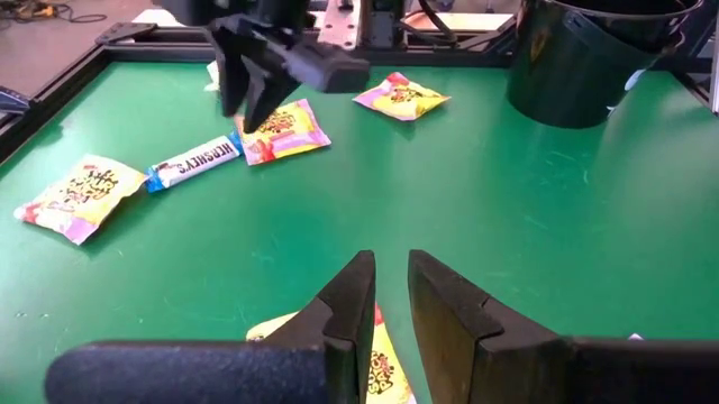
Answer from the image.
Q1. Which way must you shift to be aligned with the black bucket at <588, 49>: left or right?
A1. right

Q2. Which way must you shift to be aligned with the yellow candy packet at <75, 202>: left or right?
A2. left

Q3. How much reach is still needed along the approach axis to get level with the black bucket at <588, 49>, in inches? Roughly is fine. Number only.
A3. 9

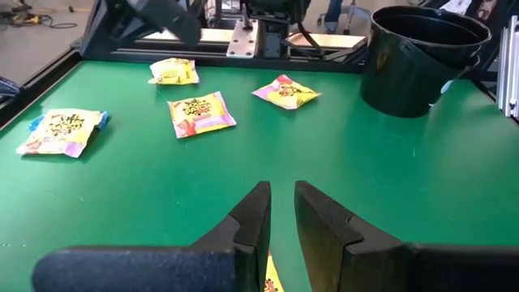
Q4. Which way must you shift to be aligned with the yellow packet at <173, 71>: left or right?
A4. left

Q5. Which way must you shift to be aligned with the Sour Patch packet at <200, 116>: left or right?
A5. left

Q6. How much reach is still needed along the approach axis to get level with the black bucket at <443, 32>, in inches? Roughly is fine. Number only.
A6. 13

